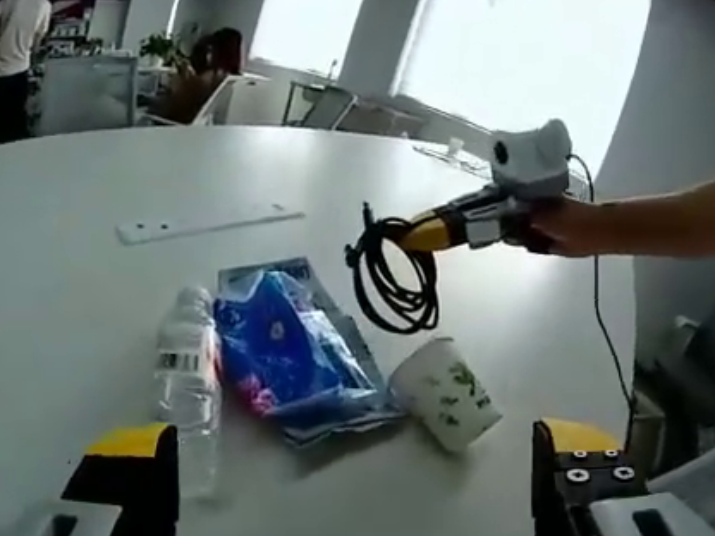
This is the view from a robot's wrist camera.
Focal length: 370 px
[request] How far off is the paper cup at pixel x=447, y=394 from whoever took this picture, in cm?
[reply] 25.9 centimeters
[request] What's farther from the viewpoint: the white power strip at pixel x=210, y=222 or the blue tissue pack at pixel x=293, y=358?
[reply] the white power strip
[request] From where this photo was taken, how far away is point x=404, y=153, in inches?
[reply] 52.1 inches
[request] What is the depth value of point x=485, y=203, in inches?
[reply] 14.3 inches
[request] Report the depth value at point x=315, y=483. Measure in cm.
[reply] 21.8 centimeters
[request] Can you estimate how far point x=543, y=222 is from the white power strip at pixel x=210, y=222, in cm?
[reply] 42.4 centimeters
